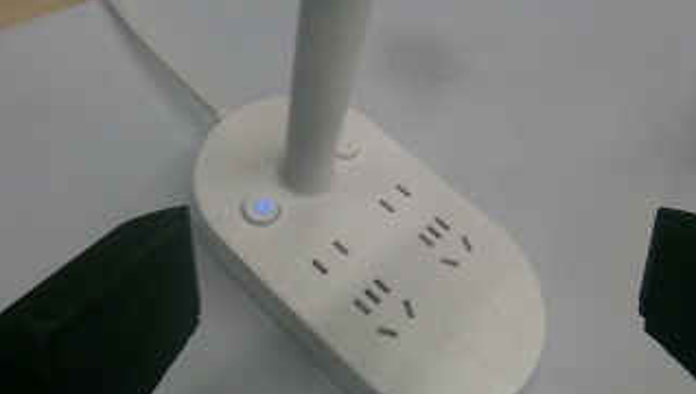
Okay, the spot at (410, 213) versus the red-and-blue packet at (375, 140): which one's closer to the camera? can't see any red-and-blue packet
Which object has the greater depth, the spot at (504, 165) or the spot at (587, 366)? the spot at (504, 165)
